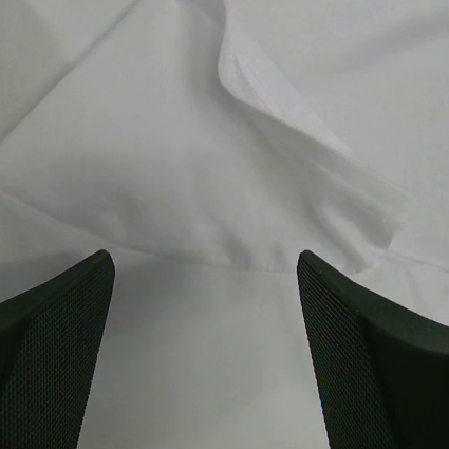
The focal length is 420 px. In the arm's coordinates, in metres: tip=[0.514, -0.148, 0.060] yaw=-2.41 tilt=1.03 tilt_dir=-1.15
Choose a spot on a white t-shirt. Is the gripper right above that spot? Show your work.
White t-shirt: at (85, 101)
Spot straight below the gripper: (167, 257)
Offset right in the image ≈ -0.037 m
Offset up in the image ≈ 0.065 m
Image right, in the arm's axes = (cos(yaw), sin(yaw)) = (cos(-2.41), sin(-2.41)) = (-0.744, -0.668)
Image up, in the arm's axes = (-sin(yaw), cos(yaw)) = (0.668, -0.744)
Move = offset right * image right + offset up * image up = -0.037 * (-0.744, -0.668) + 0.065 * (0.668, -0.744) = (0.071, -0.024) m
New position = tip + move = (0.514, -0.148) + (0.071, -0.024) = (0.585, -0.172) m
Distance to move = sqrt(0.071^2 + (-0.024)^2) = 0.075 m
Lined up (within 0.02 m)? 0.075 >= 0.02, so no
